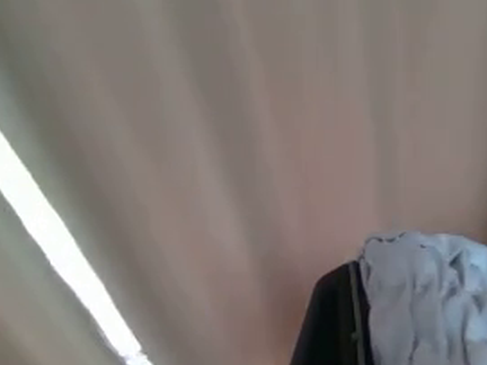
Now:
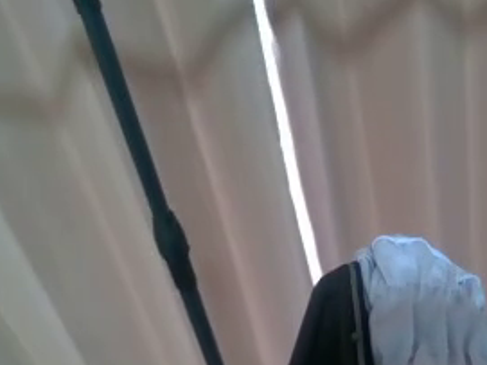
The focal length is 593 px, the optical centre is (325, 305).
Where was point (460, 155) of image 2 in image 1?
[225, 33]
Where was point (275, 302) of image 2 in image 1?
[7, 269]
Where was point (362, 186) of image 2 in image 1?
[89, 91]
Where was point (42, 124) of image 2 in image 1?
out of view
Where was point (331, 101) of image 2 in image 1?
out of view
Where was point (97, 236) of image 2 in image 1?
out of view
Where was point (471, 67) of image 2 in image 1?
out of view
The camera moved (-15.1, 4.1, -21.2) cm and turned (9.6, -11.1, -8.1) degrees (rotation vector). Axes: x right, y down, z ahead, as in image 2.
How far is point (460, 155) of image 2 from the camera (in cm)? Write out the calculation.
Same point in image 1: (225, 33)
Lens distortion: small
Without the rotation = (225, 33) rotated by (-9.6, 11.1, 8.1) degrees = (373, 145)
Shift in x = 373 - 460 = -87 px
Pixels from centre = 373 - 325 = 48 px
Depth = (focal length * move right - pixels from centre * move ahead) / shift = (593 * (-15.1) - 48 * (-21.2)) / (-87) = (-8954.3 - (-1017.6)) / (-87) = -7936.7 / (-87) = 91.2 cm
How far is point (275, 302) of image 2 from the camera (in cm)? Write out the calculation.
Same point in image 1: (7, 269)
Lens distortion: small
Without the rotation = (7, 269) rotated by (-9.6, 11.1, 8.1) degrees = (143, 334)
Shift in x = 143 - 275 = -132 px
Pixels from centre = 143 - 325 = -182 px
Depth = (focal length * move right - pixels from centre * move ahead) / shift = (593 * (-15.1) - (-182) * (-21.2)) / (-132) = (-8954.3 - 3858.4) / (-132) = -12812.7 / (-132) = 97.1 cm
